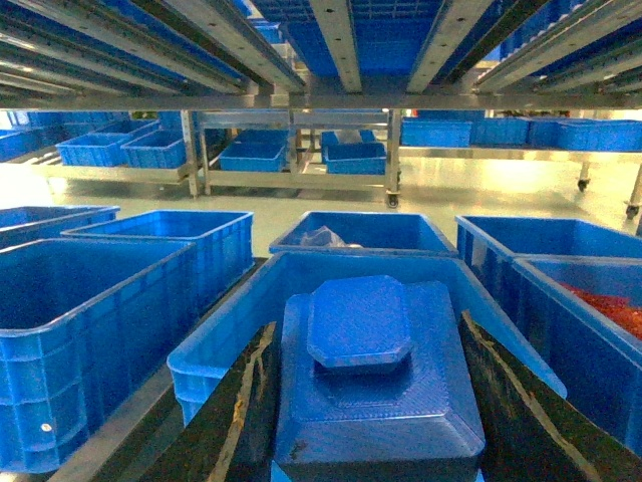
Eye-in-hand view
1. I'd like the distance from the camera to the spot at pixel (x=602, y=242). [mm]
980 mm
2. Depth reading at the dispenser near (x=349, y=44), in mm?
Can't see any dispenser
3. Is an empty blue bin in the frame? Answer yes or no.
Yes
